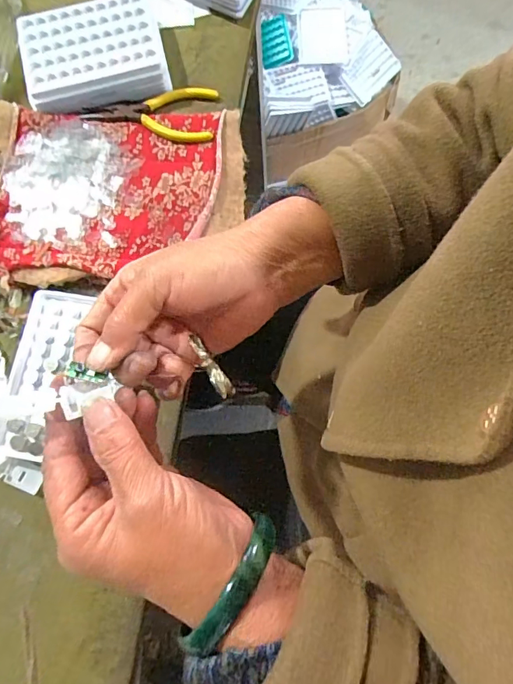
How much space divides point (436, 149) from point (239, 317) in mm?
165

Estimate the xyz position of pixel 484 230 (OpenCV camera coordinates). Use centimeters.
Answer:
(9.6, -4.7, 17.8)

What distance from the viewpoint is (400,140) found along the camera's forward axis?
0.907 ft

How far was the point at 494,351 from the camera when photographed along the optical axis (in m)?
0.19

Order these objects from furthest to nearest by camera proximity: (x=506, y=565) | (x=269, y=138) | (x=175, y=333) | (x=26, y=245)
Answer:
(x=269, y=138) → (x=26, y=245) → (x=175, y=333) → (x=506, y=565)

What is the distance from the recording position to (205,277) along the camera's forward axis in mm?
239

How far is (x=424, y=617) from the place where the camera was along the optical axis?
0.22 m

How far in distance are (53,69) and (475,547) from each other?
1.560ft

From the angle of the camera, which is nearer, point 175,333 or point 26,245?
point 175,333

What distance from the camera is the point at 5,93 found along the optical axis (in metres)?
0.41

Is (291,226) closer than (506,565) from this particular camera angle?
No

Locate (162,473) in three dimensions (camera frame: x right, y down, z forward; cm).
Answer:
(-4.5, 6.3, 22.7)

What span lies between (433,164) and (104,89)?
1.008 ft

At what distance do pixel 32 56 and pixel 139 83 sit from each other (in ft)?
0.32

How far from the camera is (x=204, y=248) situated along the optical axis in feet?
0.79

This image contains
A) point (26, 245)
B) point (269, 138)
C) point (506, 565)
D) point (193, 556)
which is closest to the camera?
point (506, 565)

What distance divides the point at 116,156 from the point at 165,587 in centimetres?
34.4

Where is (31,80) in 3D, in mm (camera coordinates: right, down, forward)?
(-203, -238, 390)

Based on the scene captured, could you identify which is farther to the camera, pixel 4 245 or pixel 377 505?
pixel 4 245

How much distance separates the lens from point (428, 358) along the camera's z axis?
20.2 cm

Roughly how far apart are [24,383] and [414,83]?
1.27 metres

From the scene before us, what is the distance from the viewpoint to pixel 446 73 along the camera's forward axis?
120.6 cm

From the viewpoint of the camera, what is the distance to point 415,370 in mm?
207
